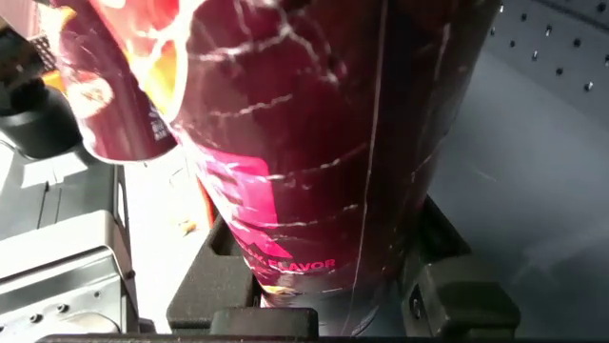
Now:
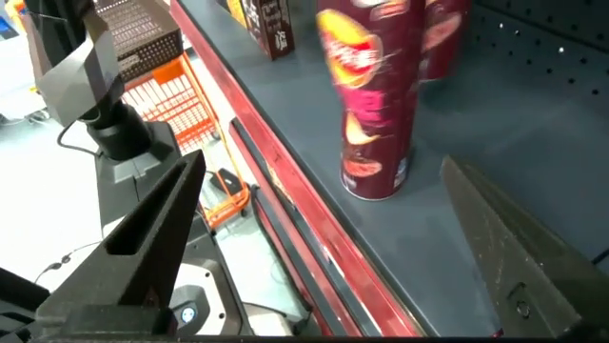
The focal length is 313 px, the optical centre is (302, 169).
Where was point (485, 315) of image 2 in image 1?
out of view
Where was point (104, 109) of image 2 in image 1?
[2, 92]
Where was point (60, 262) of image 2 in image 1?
hidden
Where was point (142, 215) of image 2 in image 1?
on the gripper
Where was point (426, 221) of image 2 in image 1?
out of view
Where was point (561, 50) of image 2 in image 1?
out of view
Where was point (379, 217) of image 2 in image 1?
out of view
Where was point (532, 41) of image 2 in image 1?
out of view
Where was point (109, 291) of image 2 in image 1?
on the gripper
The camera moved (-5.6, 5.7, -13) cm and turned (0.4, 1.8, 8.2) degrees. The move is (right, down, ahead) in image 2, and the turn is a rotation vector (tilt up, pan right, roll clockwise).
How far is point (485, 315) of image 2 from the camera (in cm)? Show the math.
Same point in image 1: out of view, so can't triangulate
Depth ≈ 23.5 cm
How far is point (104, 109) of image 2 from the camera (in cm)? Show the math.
Same point in image 1: (2, 92)
Lens distortion: small
Without the rotation = (2, 92) rotated by (-0.4, -1.8, -8.2) degrees = (-25, 137)
Shift in x = -25 - 104 = -129 px
Pixels from centre = -25 - 302 = -327 px
Depth = (focal length · move right - pixels from centre · move ahead) / shift = (313 · (-5.6) - (-327) · (-13)) / (-129) = (-1752.8 - 4251) / (-129) = -6003.8 / (-129) = 46.5 cm
